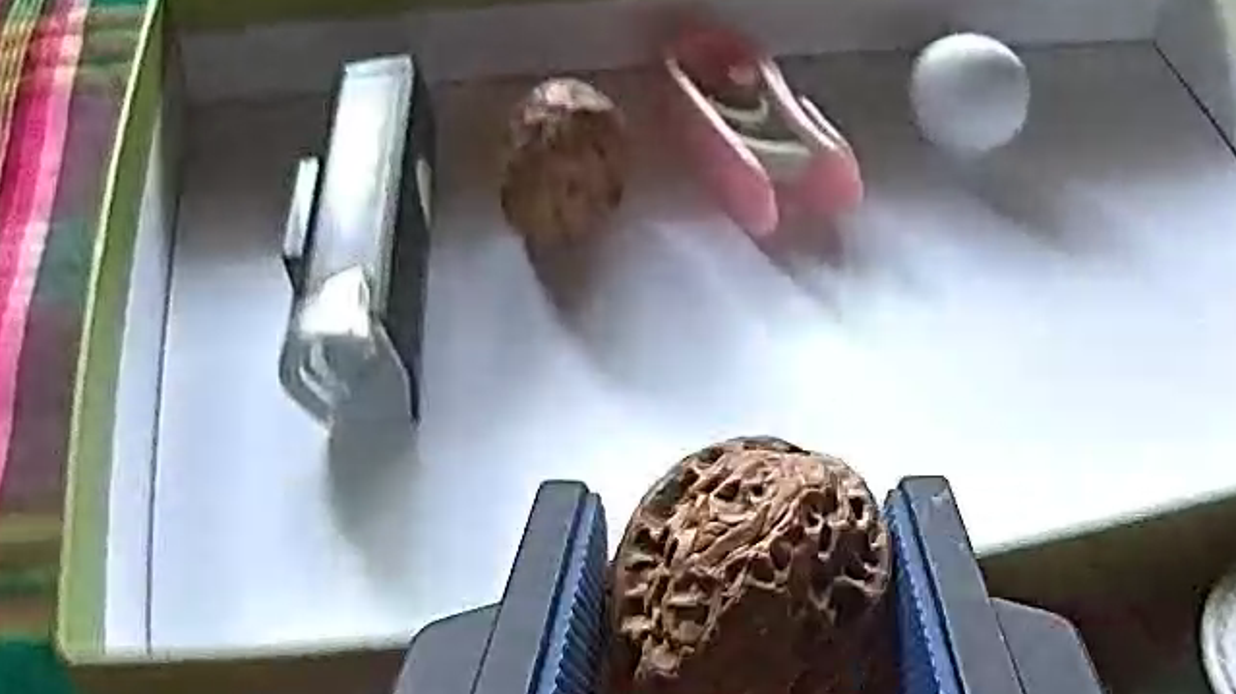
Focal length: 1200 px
> If a finger tracing straight across the picture must touch the white ball at [971, 91] before the brown walnut at [745, 594], does it start from the left or right?
1) left
2) right
2
> Moving straight from the camera at a steady speed, which of the brown walnut at [745, 594] or the white ball at [971, 91] would be reached sooner?
1) the white ball
2) the brown walnut
2
> A rangefinder aimed at the white ball at [971, 91] accidentally measured the brown walnut at [745, 594] instead. Is the resulting reading for the white ball at [971, 91] too low or too high?
1) too high
2) too low
2
> Measuring in pixels up from the bottom edge of the photo, is the brown walnut at [745, 594] at a greater height than the white ball at [971, 91]?
1) yes
2) no
2
> Counting sideways only, which of the white ball at [971, 91] or the brown walnut at [745, 594] sits farther from the left side of the frame?
1) the white ball
2) the brown walnut
1
